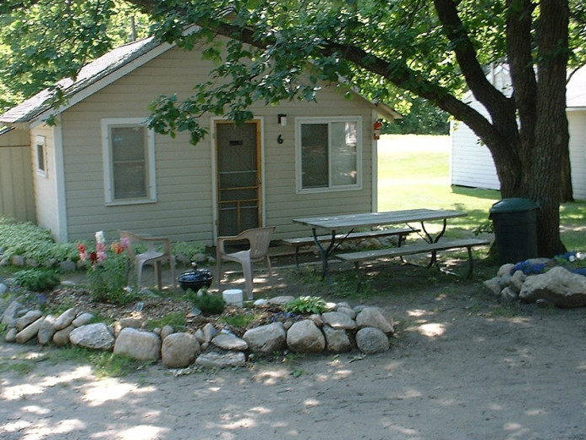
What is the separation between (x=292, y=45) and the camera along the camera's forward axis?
943 cm

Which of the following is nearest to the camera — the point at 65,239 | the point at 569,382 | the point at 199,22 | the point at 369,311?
the point at 569,382

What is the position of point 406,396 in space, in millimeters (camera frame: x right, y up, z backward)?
(922, -1435, -6208)

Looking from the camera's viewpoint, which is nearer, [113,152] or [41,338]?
[41,338]

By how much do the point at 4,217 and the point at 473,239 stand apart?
913cm

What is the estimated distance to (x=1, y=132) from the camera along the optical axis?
49.5ft

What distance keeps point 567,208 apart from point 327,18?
10629 millimetres

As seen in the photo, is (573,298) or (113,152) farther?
(113,152)

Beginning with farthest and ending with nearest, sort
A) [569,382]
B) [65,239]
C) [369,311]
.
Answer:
[65,239], [369,311], [569,382]

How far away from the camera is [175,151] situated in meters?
12.9

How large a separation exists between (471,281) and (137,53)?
6.32 m

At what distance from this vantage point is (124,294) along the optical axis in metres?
8.16

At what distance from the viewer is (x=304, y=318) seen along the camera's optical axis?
24.7 feet

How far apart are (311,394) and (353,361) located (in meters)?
0.93

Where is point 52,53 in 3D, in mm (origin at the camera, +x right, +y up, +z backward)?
(-3310, 2290, -10451)

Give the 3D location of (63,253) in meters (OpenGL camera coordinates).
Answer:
(-3.57, -0.52, -11.81)

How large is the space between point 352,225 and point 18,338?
14.9 feet

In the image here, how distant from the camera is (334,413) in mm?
5876

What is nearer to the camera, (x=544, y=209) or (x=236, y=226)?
(x=544, y=209)

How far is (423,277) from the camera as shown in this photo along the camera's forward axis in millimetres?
10845

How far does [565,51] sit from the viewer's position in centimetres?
1016

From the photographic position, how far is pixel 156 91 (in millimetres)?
12628

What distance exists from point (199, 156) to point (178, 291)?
3.43m
